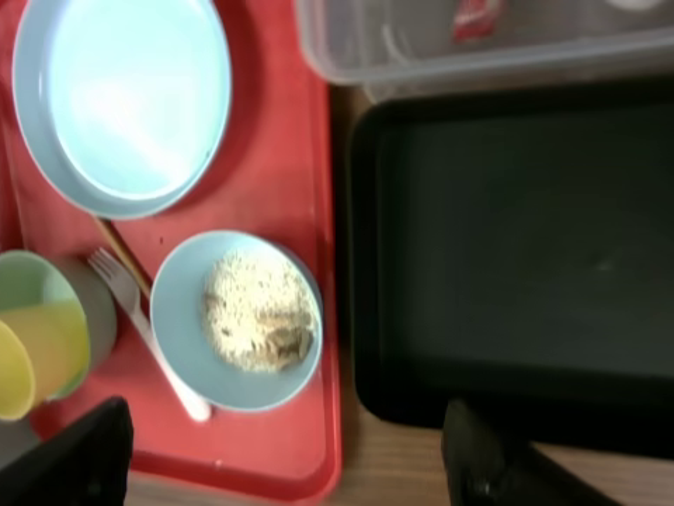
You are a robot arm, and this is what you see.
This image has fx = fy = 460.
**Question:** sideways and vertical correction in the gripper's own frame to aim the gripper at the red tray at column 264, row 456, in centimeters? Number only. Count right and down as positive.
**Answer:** -1.8, 22.0

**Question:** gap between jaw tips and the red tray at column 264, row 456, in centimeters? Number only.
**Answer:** 28.7

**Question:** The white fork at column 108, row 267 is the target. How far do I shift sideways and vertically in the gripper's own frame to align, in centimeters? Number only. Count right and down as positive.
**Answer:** -14.5, 9.2

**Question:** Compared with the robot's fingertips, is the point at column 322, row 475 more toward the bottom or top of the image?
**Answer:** bottom

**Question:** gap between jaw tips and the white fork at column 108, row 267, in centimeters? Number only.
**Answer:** 30.7

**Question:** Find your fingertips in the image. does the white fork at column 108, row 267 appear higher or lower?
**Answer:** higher

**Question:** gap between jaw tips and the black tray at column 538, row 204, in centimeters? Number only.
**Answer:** 22.4

